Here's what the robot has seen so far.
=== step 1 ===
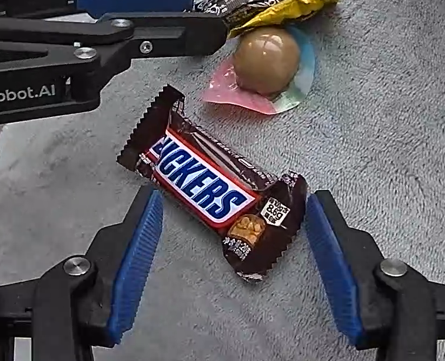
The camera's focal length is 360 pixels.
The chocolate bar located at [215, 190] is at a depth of 0.134 m.
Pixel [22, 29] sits 0.098 m from the camera.
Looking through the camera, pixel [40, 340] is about 0.057 m away.
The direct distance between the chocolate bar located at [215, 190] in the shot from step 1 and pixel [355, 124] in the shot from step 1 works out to 0.057 m.
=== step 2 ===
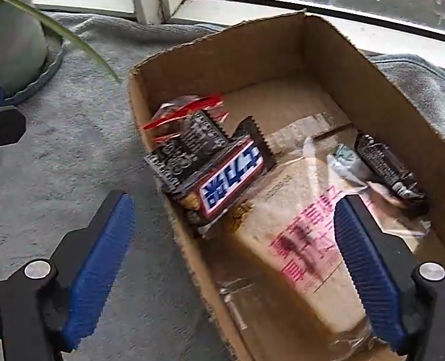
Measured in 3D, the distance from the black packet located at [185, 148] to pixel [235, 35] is 0.120 m.
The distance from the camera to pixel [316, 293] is 0.191 m.
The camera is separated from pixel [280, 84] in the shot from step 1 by 0.137 m.
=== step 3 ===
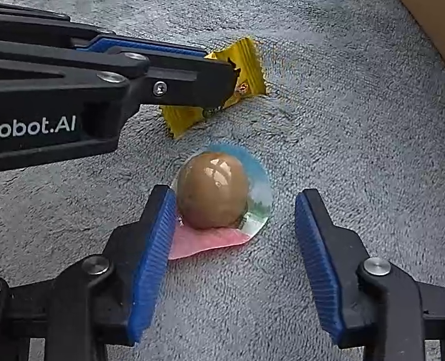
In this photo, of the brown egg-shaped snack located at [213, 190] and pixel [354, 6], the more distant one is pixel [354, 6].
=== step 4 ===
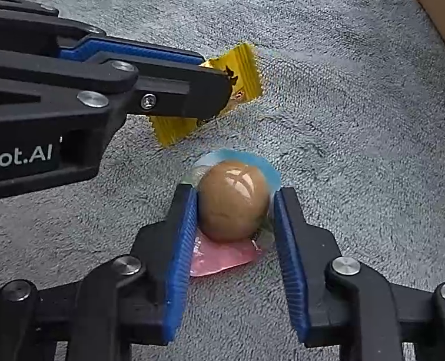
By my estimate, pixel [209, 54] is 0.163 m from the camera.
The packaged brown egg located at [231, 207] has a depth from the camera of 0.117 m.
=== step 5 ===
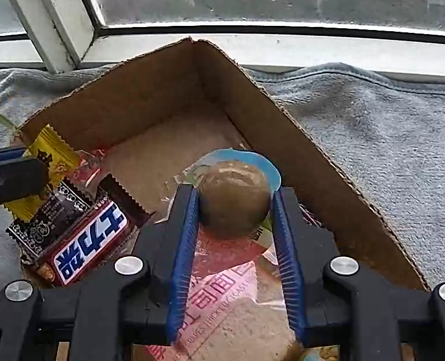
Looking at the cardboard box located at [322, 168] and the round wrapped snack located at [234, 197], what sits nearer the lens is the round wrapped snack.
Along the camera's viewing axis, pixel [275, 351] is 0.158 m out.
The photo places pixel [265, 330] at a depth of 0.162 m.
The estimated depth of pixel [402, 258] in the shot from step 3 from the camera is 0.118 m.
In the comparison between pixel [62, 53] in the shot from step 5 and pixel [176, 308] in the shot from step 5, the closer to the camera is pixel [176, 308] in the shot from step 5.
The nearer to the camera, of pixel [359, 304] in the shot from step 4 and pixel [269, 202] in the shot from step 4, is pixel [359, 304] in the shot from step 4.
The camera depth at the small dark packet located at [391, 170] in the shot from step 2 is 0.225 m.
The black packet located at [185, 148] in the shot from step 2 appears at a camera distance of 0.215 m.
